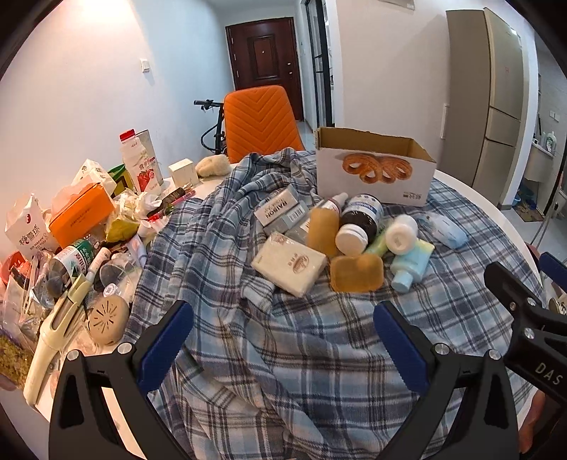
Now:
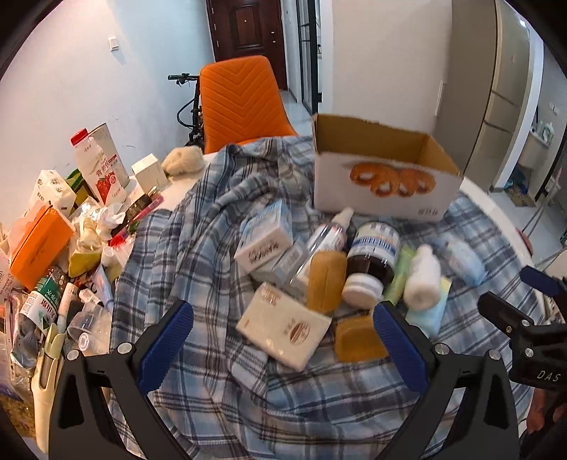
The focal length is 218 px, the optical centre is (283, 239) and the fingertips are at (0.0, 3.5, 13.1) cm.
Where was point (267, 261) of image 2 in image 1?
[278, 216]
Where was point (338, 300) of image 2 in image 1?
[332, 246]
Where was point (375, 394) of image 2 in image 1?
[367, 318]
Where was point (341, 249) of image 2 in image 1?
[335, 211]
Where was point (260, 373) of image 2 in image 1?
[267, 294]
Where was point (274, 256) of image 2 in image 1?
[283, 211]
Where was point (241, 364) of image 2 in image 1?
[251, 288]
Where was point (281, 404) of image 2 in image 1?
[282, 323]
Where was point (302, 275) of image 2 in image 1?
[305, 226]
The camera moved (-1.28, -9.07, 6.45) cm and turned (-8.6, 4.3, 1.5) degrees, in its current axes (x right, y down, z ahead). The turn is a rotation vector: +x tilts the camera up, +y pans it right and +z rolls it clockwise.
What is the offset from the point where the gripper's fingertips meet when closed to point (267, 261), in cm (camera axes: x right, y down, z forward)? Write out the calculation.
Same point in image 1: (278, 216)
Lens distortion: small
Without the rotation = (278, 216) rotated by (8.6, -4.3, -1.5) degrees = (260, 182)
Disparity in y = 182 - 261 = -79 px
Pixels from centre = 182 - 239 = -57 px
Depth = (focal length × move down - pixels from centre × move ahead) / disparity = (218 × (-9.07) - (-57) × 6.45) / (-79) = (-1977.26 - (-367.65)) / (-79) = -1609.61 / (-79) = 20.4 cm
Right of the camera = (x - centre x) × depth / focal length = (267 - 283) × 20.4 / 218 = -1.5 cm
Down from the camera = (y - centre y) × depth / focal length = (261 - 239) × 20.4 / 218 = 2.1 cm
Offset = (right, down, depth) - fingertips = (-1.5, 2.1, 20.4) - (0.0, 3.5, 13.1) = (-1.5, -1.4, 7.3) cm
Between the fingers? no
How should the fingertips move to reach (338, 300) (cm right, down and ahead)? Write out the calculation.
Same point in image 1: (332, 246)
Lens distortion: small
Without the rotation = (332, 246) rotated by (8.6, -4.3, -1.5) degrees = (315, 212)
Disparity in y = 212 - 300 = -88 px
Pixels from centre = 212 - 239 = -27 px
Depth = (focal length × move down - pixels from centre × move ahead) / disparity = (218 × (-9.07) - (-27) × 6.45) / (-88) = (-1977.26 - (-174.15)) / (-88) = -1803.11 / (-88) = 20.5 cm
Right of the camera ≈ 5.4 cm
Down from the camera ≈ 6.1 cm
Offset = (right, down, depth) - fingertips = (5.4, 6.1, 20.5) - (0.0, 3.5, 13.1) = (5.4, 2.6, 7.4) cm
Between the fingers? no
